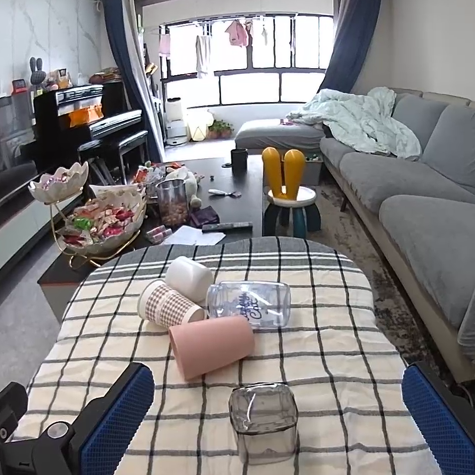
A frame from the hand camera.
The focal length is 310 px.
Is the brown-patterned paper cup @ (161, 305) neither right of the centre nor in the exact middle of the photo? Answer: yes
Where would the brown-patterned paper cup @ (161, 305) land, top or bottom, once the image is given a quarter-turn counterclockwise? Answer: bottom
